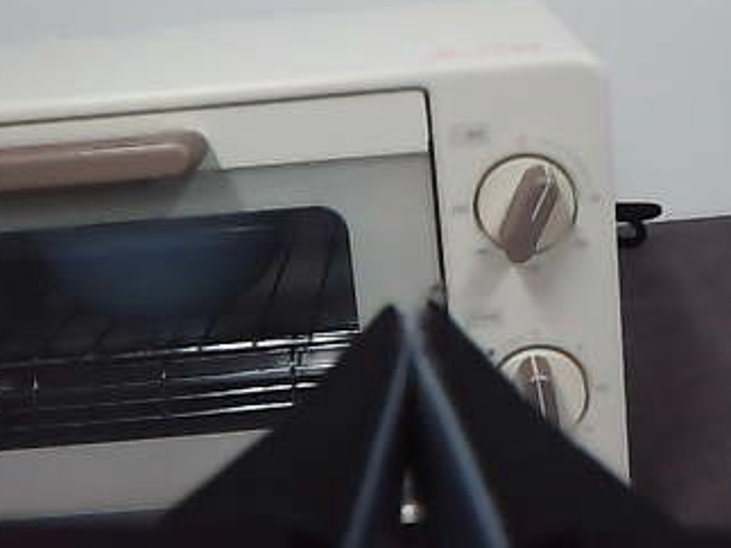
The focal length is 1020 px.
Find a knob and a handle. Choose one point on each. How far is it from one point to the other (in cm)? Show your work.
Knob: at (523, 195), depth: about 35.8 cm
Handle: at (170, 155), depth: about 34.1 cm
Gap across the image: about 12.1 cm
Depth gap = 35.8 - 34.1 = 1.7 cm
Straight-line distance = sqrt(gap across the image^2 + depth gap^2) = sqrt(12.1^2 + 1.7^2) = 12.2 cm
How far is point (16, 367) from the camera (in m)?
0.389
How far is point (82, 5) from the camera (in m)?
0.746
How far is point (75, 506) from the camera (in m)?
0.400
